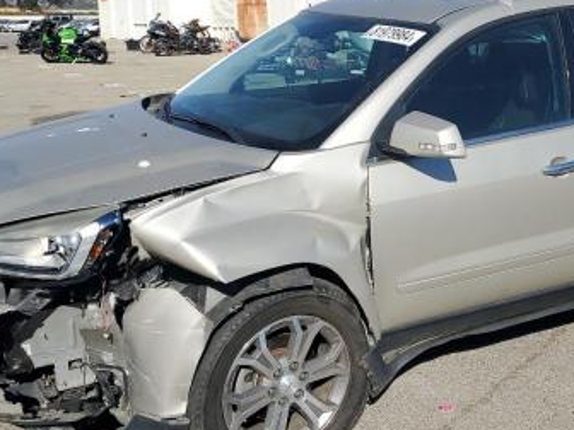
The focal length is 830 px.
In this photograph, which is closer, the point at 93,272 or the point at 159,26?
the point at 93,272

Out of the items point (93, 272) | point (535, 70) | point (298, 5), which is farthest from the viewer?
point (298, 5)

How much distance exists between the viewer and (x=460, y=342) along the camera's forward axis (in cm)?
428

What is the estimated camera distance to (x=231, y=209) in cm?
301

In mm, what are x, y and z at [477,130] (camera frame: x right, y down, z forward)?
(806, -359, 3455)

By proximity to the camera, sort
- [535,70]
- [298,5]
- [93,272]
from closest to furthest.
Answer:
1. [93,272]
2. [535,70]
3. [298,5]

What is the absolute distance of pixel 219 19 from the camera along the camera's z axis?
38.4 m

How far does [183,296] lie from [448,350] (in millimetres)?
1751

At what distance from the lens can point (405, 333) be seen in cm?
344

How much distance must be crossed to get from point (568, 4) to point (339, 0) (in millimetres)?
1283

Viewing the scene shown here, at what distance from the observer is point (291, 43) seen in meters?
4.29

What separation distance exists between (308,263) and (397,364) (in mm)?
647

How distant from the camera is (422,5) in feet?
12.5

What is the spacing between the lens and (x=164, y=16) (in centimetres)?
4077

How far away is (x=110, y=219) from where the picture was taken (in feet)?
9.82

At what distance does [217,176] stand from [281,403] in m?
0.91

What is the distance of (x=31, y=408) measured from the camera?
3113mm

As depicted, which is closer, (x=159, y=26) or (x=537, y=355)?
(x=537, y=355)

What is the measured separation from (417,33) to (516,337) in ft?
5.78

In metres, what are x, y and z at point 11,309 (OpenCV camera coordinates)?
(-0.96, 0.33, 3.02)

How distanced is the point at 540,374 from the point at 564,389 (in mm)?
176

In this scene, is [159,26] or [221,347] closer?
[221,347]

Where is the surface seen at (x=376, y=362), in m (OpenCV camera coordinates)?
(0.36, 0.60, 3.33)
